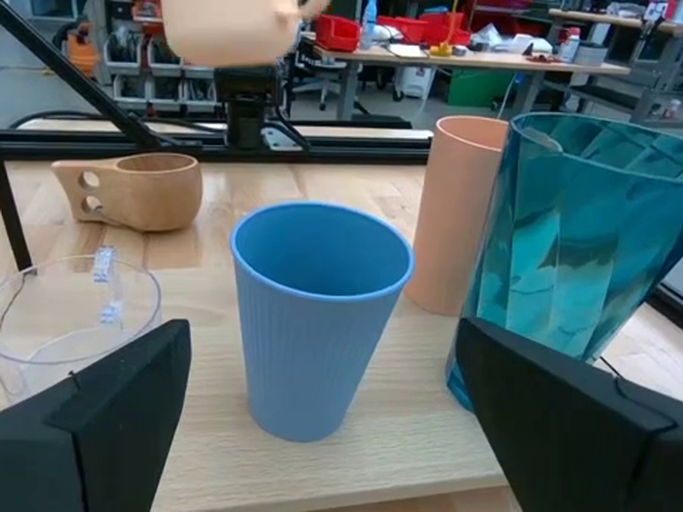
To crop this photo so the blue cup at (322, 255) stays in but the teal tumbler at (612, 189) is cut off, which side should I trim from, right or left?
Right
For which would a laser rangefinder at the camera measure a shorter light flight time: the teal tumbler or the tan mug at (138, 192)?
The teal tumbler
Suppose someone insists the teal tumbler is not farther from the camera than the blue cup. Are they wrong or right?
Right
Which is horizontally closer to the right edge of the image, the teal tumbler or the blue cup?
The teal tumbler
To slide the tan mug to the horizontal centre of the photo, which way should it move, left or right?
Right
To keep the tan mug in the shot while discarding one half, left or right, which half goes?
Right
